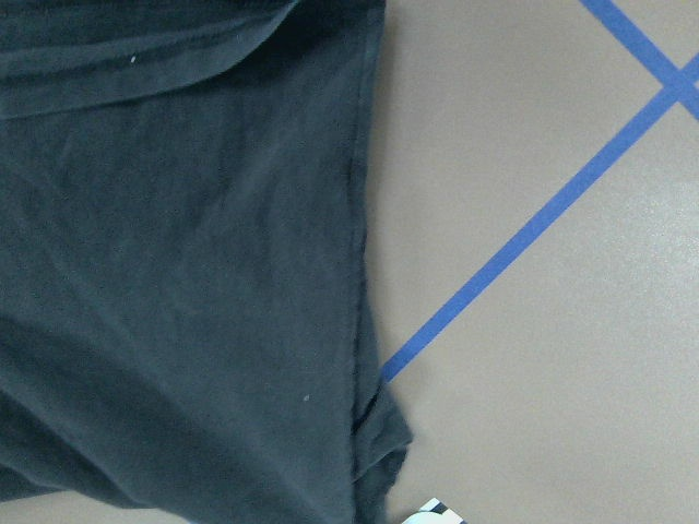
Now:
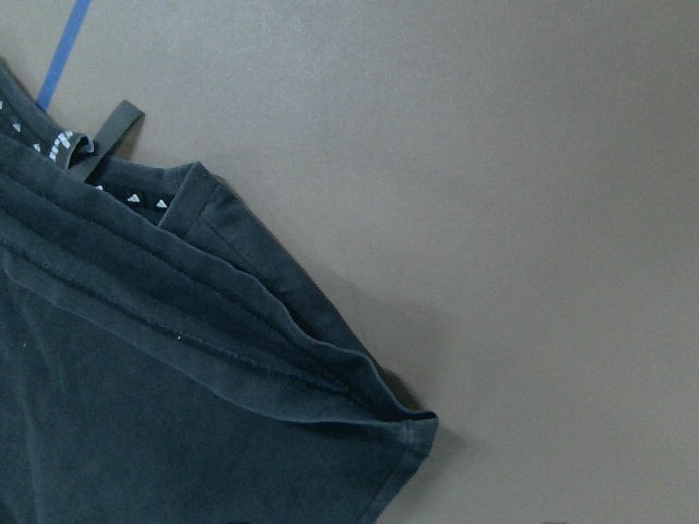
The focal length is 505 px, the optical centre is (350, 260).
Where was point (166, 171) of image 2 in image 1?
out of view
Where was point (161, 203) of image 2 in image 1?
out of view
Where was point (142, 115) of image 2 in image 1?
out of view
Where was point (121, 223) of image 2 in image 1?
out of view
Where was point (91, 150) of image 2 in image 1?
out of view
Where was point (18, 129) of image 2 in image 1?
out of view
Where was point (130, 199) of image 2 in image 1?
out of view
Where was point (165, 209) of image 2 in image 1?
out of view
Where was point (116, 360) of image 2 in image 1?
out of view
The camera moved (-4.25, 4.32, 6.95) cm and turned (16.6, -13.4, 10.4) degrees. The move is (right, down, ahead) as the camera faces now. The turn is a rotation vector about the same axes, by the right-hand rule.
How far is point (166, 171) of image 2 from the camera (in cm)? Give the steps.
Same point in image 1: out of view, so can't triangulate
Estimated depth ≈ 26.5 cm
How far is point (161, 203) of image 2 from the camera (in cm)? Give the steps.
Same point in image 1: out of view, so can't triangulate
Estimated depth ≈ 26.6 cm
